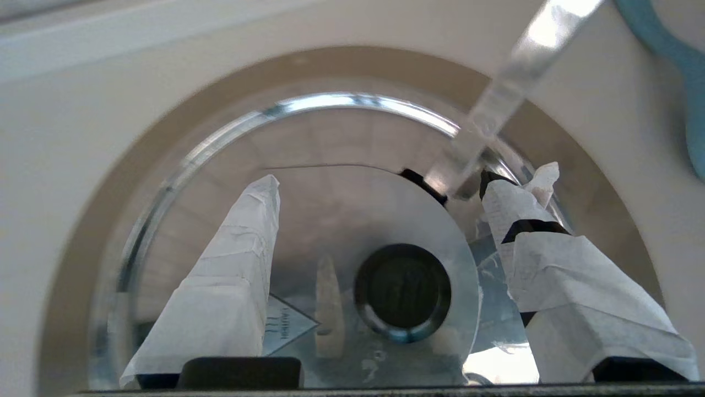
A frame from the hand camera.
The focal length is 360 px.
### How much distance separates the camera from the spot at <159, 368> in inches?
2.4

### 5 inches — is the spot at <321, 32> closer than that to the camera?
No

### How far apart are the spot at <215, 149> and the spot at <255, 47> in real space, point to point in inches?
3.2

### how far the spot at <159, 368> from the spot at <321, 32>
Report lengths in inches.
9.3

